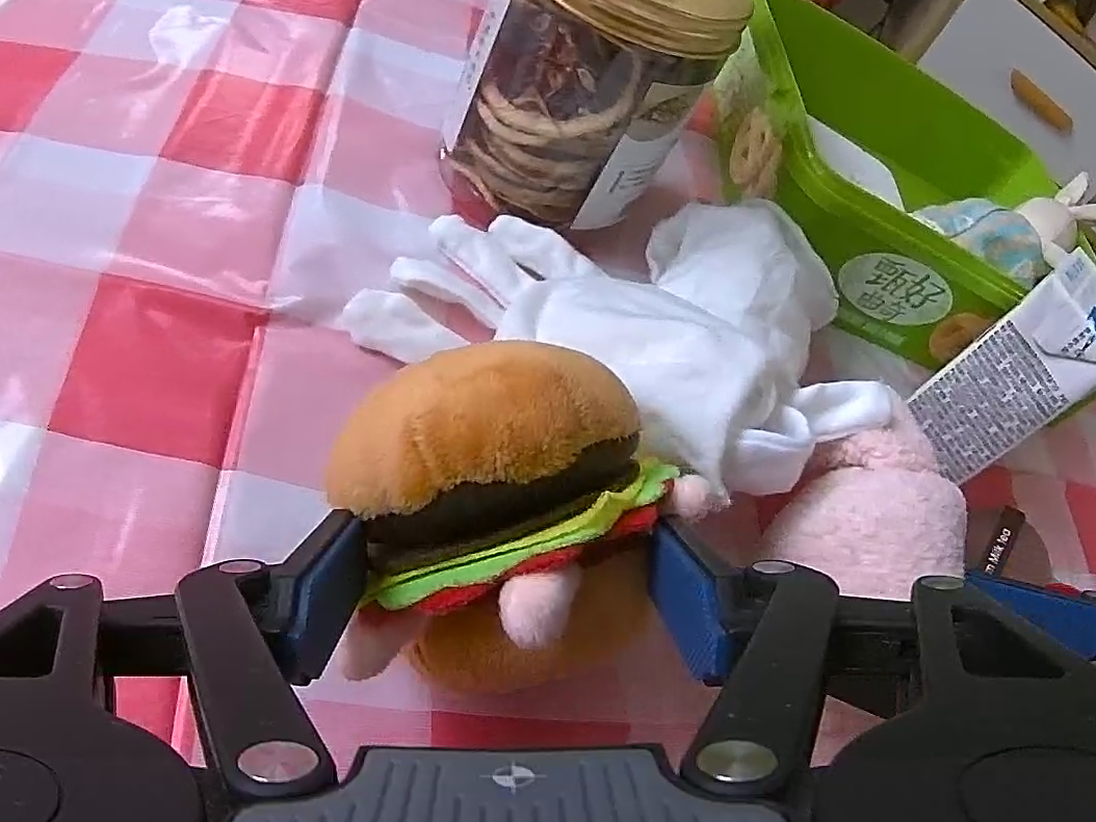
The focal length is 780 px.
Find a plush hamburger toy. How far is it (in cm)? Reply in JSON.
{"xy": [504, 498], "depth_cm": 13.7}
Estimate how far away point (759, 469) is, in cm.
19.3
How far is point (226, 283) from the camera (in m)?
0.223
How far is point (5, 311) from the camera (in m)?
0.191
